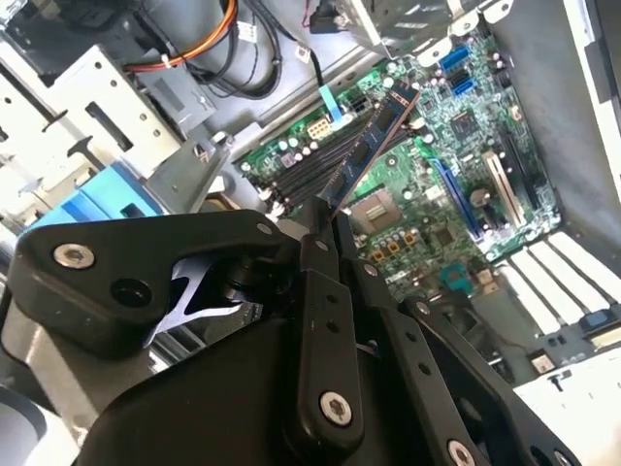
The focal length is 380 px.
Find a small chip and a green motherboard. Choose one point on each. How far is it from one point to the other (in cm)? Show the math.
Small chip: at (464, 125), depth ≈ 34.7 cm
Green motherboard: at (458, 193), depth ≈ 37.1 cm
Offset in the image plane ≈ 6.0 cm
Depth offset = 37.1 − 34.7 = 2.4 cm
Straight-line distance = √(offset in the image plane² + depth offset²) = √(6.0² + 2.4²) = 6.5 cm
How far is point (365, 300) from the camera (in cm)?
10.3
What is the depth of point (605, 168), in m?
0.271
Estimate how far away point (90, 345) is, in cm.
6.5
